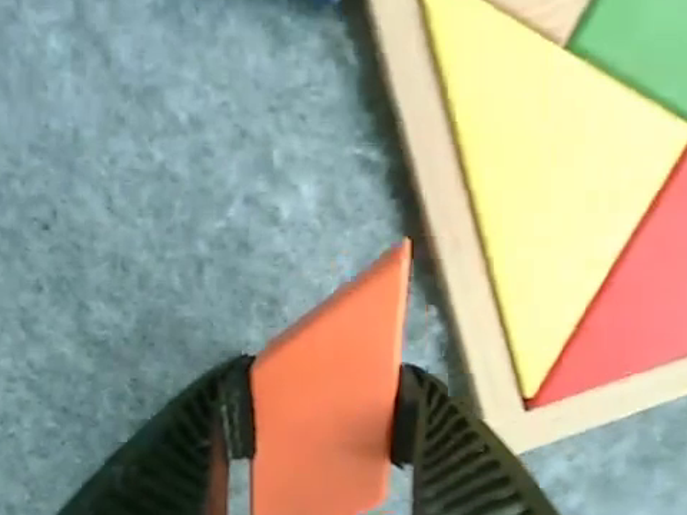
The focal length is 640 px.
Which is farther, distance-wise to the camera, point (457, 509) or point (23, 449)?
point (23, 449)

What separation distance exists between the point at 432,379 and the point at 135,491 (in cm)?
5.5

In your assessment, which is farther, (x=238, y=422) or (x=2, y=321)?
(x=2, y=321)

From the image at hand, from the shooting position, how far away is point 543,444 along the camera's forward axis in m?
0.15

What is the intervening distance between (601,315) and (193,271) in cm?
9.3

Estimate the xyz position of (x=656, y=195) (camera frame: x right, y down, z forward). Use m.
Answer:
(0.068, -0.014, 0.140)

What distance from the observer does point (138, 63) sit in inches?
5.32

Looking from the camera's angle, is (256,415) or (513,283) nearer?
(256,415)

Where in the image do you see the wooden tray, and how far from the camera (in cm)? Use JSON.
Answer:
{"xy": [441, 245], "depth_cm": 14.1}

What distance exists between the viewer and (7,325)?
0.478 feet

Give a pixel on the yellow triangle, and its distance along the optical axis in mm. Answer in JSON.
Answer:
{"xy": [548, 159], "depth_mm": 136}

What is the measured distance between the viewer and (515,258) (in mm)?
142

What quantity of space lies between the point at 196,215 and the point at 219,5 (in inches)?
1.74

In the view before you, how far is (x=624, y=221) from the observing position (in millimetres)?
141

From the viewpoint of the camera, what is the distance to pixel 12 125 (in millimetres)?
136

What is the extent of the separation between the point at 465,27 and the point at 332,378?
0.07 meters

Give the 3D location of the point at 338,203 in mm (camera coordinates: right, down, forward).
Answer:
(-1, -12, 145)

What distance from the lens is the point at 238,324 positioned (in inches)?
5.90

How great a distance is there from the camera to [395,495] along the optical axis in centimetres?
16.2
